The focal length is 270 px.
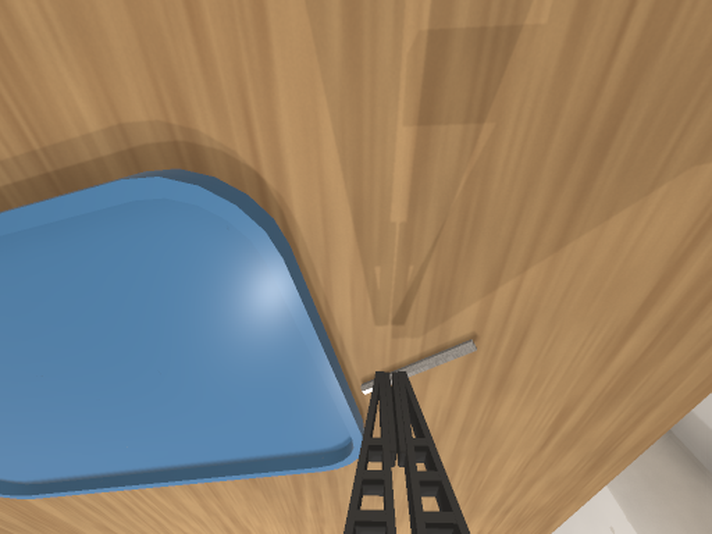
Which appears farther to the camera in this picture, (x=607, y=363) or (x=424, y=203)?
(x=607, y=363)

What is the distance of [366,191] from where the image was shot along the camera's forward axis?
0.294 feet

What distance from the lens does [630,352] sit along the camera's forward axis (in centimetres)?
12.9

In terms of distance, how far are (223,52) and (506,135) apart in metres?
0.082

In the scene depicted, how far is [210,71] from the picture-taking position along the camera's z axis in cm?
7.3

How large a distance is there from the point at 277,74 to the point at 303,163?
0.077ft

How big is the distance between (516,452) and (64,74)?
28.0 cm

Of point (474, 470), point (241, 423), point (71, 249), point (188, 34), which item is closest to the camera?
point (188, 34)

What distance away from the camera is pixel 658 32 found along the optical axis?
2.66 inches

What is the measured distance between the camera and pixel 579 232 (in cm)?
9.7

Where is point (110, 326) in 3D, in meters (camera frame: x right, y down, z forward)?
(-0.109, 0.026, 0.120)

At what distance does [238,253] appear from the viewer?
99 millimetres

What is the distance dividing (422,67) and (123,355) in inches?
6.74

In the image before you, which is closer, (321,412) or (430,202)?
(430,202)

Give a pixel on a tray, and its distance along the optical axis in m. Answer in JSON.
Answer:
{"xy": [160, 344], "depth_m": 0.126}

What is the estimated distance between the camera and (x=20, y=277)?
106 mm

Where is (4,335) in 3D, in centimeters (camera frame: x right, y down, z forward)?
(-16.1, 3.2, 12.4)

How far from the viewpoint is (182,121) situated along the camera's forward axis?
0.079 meters
